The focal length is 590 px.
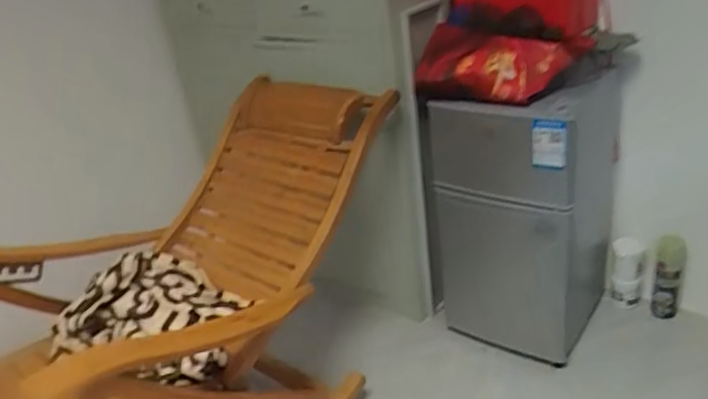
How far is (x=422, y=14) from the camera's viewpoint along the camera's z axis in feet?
3.483

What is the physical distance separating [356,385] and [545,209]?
528 mm

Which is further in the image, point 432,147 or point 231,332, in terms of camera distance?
point 432,147

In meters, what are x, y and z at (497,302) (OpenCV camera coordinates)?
(0.331, 0.238, 1.357)

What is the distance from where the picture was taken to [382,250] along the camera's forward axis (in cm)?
146.2

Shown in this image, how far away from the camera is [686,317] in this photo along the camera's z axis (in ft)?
4.583

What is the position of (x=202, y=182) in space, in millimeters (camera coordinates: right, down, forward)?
(-308, -35, 1201)

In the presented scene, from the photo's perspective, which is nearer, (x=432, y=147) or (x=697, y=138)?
(x=432, y=147)

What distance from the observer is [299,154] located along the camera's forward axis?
1191 millimetres

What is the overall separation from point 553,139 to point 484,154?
0.652ft

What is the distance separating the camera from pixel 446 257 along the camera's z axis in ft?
4.583

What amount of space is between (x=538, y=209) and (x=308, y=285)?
471 millimetres

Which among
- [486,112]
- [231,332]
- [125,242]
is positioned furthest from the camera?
[125,242]

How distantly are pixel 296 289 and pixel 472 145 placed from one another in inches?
18.10

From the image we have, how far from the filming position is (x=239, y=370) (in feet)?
3.531

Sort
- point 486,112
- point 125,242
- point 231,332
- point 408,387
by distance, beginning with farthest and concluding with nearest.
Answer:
point 408,387 → point 125,242 → point 486,112 → point 231,332

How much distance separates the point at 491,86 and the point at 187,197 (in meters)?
0.648

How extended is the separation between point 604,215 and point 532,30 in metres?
0.538

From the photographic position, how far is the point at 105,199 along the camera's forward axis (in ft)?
3.860

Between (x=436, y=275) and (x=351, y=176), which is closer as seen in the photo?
(x=351, y=176)

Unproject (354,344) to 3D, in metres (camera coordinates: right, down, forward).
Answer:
(0.001, 0.356, 1.450)

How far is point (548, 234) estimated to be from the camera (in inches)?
46.60

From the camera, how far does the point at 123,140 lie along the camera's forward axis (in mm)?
1011
